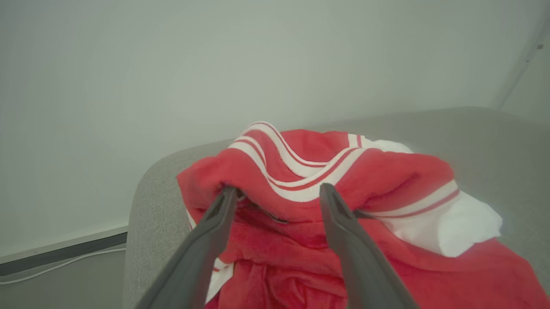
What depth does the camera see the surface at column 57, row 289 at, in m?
About 0.466 meters.
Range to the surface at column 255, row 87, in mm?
515 millimeters, roughly.
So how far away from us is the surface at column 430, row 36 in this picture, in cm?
That's 60.3 centimeters.
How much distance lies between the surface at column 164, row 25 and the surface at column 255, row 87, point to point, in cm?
Looks like 21.4 centimeters.
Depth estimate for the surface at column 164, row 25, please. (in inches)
Around 14.8 inches.
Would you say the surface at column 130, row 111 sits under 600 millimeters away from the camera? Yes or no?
yes
